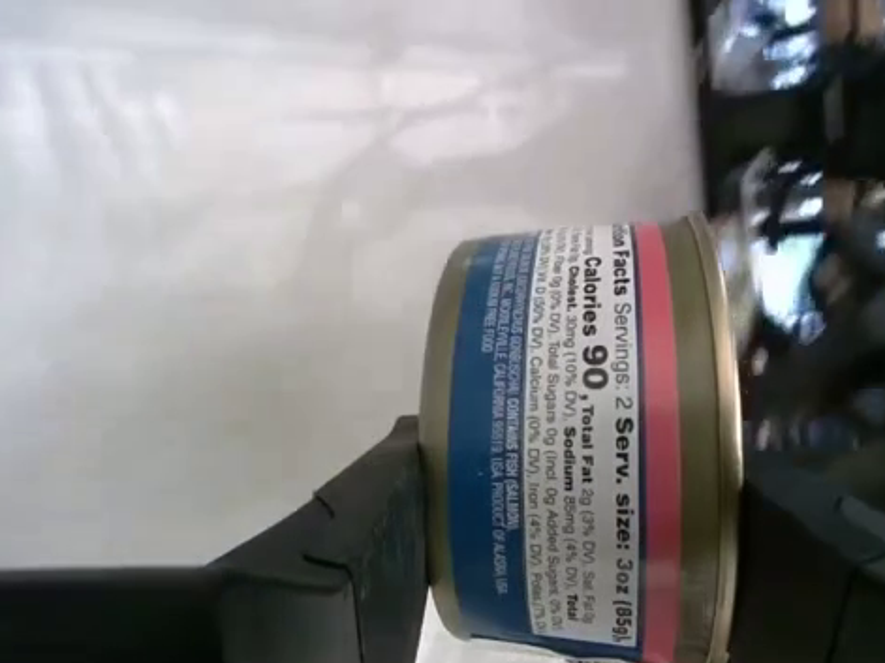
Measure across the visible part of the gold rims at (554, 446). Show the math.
Real span ≈ 4.4 cm
Edges: (418, 446), (743, 446)
Span in the image = 743 - 418 = 325 px
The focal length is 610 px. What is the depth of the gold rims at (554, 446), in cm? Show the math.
Distance from the camera = focal length * real span / span in the image = 610 * 4.4 / 325 = 8.3 cm
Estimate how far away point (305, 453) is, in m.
0.167
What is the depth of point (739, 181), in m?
0.457
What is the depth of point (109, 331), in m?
0.126
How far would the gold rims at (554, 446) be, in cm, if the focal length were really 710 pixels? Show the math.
Distance from the camera = focal length * real span / span in the image = 710 * 4.4 / 325 = 9.6 cm
